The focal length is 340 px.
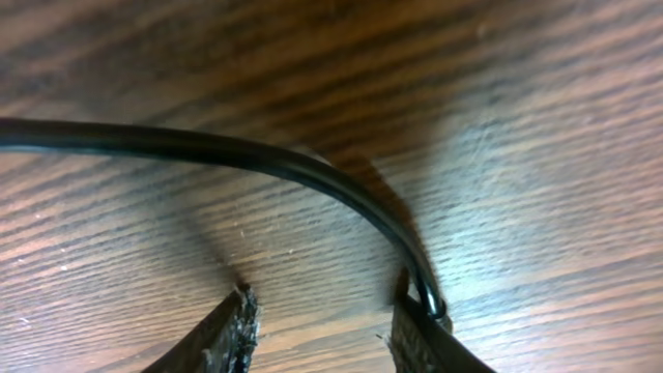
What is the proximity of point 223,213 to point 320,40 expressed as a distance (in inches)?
1.72

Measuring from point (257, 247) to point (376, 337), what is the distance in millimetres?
59

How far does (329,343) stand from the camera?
0.385 ft

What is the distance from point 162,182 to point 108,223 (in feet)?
0.070

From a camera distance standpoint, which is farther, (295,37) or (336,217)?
(336,217)

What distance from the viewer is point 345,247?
8.1 centimetres

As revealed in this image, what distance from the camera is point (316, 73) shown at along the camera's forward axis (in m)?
0.053

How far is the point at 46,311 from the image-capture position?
0.107m

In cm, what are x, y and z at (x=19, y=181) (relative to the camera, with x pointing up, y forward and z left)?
(0.1, 7.0, 6.5)

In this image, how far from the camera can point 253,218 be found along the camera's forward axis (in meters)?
0.075

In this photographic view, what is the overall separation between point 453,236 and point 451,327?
0.145ft

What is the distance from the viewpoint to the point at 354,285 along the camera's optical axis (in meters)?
0.092

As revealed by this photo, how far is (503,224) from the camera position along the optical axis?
0.245 ft

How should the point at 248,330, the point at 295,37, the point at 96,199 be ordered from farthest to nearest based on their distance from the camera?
the point at 248,330 → the point at 96,199 → the point at 295,37

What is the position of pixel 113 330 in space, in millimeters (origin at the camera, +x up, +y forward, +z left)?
(-50, 115, 74)

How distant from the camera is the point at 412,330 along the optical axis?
0.073m

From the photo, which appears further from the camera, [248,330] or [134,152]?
[248,330]

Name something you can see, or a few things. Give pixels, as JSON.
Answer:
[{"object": "single cable", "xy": [310, 170]}]
